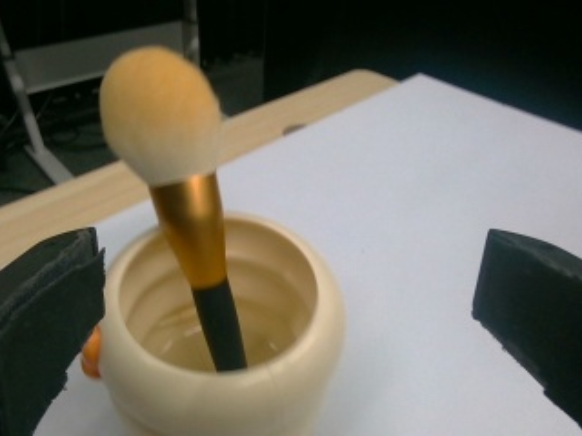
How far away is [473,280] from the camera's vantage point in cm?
31.6

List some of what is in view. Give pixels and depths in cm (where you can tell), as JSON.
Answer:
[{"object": "cup", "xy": [268, 355]}, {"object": "black handle", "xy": [220, 322], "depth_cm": 14.7}]

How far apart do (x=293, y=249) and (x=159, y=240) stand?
0.206 feet

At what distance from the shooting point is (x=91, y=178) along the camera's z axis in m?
0.39

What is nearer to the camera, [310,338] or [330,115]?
[310,338]

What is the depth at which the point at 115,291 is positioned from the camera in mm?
151

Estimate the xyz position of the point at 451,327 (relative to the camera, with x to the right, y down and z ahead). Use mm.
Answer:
(109, 76, 281)

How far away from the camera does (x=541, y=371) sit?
0.264 feet

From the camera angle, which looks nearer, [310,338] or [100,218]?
[310,338]

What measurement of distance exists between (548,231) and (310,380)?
0.32 meters

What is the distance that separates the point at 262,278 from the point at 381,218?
179mm

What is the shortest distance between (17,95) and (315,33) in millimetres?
1079

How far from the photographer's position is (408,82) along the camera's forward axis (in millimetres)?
590

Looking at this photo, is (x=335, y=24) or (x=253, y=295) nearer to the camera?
(x=253, y=295)

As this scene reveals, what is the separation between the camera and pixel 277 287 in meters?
0.21

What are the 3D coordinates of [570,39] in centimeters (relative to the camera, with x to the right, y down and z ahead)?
(40.6, -26.2, 61.7)

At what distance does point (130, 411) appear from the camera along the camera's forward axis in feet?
0.44

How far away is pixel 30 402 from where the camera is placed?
5.9cm
